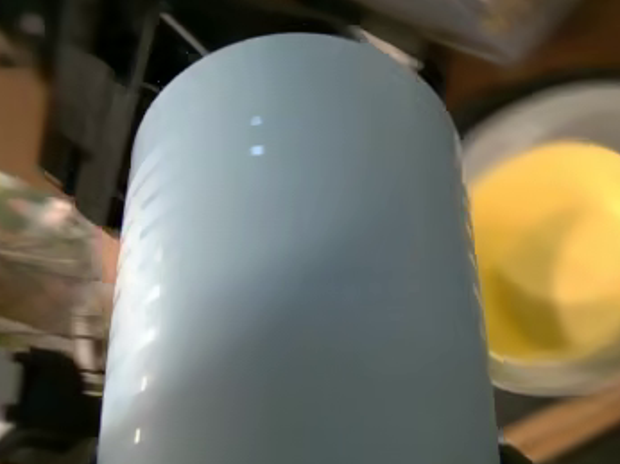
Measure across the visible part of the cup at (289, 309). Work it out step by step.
True span ≈ 5.3 cm
Edges: (115, 309), (479, 309)
Span in the image = 479 − 115 = 364 px
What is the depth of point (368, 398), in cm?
6.9
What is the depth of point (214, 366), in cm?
7.0
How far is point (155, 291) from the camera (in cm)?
7.9
